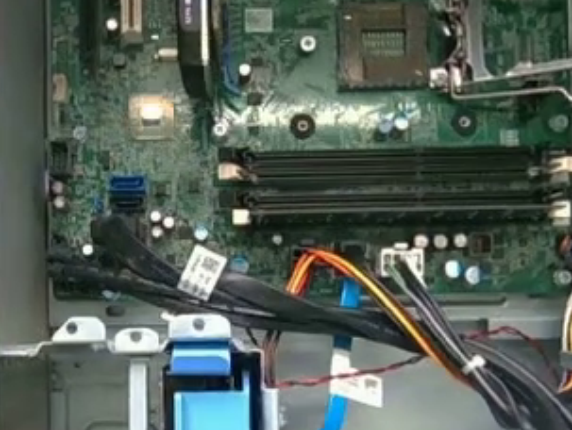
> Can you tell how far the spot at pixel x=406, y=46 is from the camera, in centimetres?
37.0
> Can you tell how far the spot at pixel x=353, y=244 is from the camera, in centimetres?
33.1
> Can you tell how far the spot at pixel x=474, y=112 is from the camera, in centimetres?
36.9
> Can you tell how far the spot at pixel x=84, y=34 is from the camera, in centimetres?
35.9
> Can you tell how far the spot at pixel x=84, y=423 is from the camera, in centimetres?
34.8
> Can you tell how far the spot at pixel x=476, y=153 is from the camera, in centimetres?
35.9
